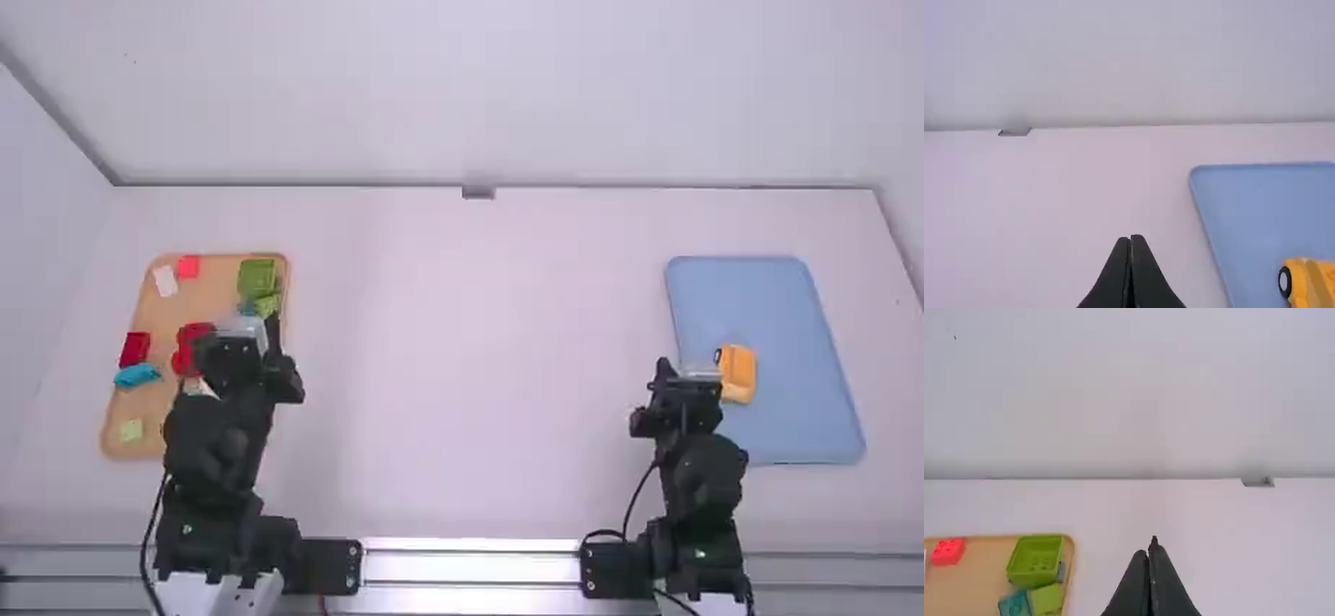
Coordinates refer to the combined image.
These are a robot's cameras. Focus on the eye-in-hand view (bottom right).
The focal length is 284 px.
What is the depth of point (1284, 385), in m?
0.54
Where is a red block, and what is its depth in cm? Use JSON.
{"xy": [948, 552], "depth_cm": 40.9}
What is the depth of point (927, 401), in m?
0.53
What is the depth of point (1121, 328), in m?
0.48
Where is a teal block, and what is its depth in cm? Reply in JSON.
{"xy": [1015, 608], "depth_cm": 34.4}
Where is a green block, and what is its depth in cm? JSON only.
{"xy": [1036, 560], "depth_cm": 38.9}
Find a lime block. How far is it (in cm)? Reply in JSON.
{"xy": [1046, 600], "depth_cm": 34.7}
